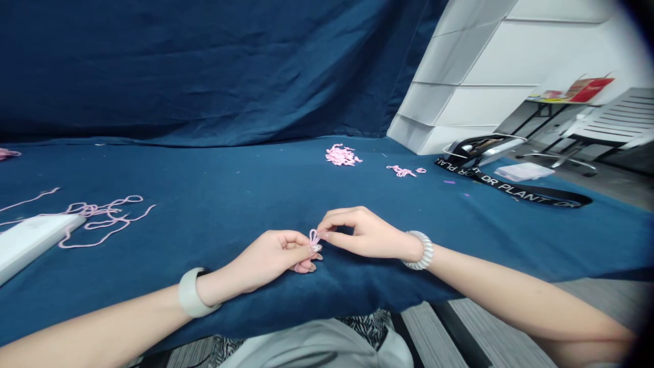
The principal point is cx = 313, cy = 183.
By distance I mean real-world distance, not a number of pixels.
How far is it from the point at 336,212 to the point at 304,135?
1.780 ft

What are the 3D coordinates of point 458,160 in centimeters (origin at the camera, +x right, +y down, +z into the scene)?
(41.4, -8.6, 45.9)

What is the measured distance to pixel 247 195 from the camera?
0.367 metres

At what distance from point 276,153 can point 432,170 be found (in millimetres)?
493

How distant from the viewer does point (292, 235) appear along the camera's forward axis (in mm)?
224

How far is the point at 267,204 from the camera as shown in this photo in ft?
1.121

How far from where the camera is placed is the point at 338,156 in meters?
0.523

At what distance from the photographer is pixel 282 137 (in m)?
0.621

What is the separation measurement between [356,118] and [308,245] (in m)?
0.656

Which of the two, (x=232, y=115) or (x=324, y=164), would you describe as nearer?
(x=324, y=164)

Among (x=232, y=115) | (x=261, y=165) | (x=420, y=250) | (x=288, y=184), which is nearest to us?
(x=420, y=250)

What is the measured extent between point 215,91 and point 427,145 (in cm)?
70.5

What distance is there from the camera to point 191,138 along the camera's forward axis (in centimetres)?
57.2

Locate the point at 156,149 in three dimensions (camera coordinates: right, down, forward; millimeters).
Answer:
(-552, -158, 564)

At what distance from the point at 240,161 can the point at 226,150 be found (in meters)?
0.129

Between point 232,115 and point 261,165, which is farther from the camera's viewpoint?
point 232,115

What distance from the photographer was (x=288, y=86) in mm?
497

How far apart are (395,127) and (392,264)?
67.7 centimetres

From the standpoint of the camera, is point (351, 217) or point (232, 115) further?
point (232, 115)

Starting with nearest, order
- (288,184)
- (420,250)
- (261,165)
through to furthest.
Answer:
1. (420,250)
2. (288,184)
3. (261,165)

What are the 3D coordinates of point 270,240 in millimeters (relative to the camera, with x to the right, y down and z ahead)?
(-56, 97, 208)

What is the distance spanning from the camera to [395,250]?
18.1 cm

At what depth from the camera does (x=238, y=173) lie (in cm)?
44.2
